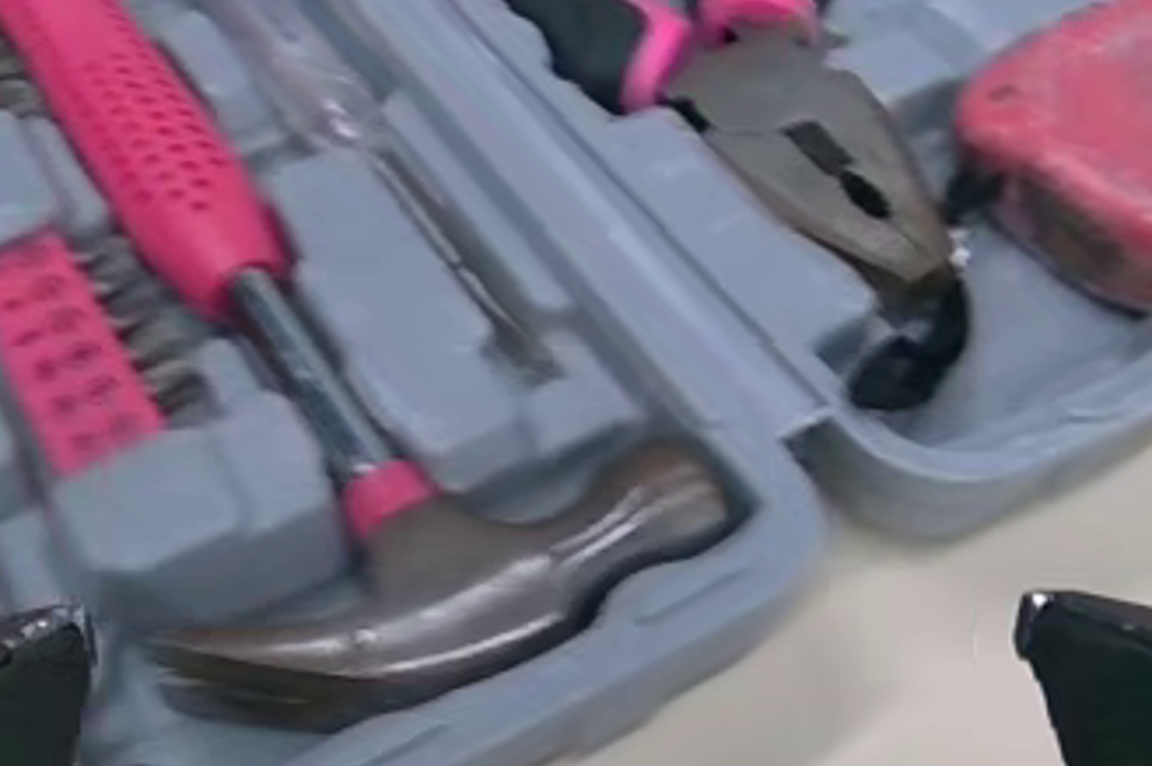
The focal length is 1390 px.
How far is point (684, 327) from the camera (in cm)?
19.9
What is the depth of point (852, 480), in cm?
19.1
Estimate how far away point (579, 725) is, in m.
0.17
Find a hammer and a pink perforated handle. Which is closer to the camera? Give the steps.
Hammer: pixel (474, 596), depth ≈ 18.1 cm
Pink perforated handle: pixel (148, 141), depth ≈ 22.6 cm
Depths: 18.1 < 22.6
Closer to the camera: hammer
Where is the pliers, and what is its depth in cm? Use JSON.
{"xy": [793, 124], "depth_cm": 22.5}
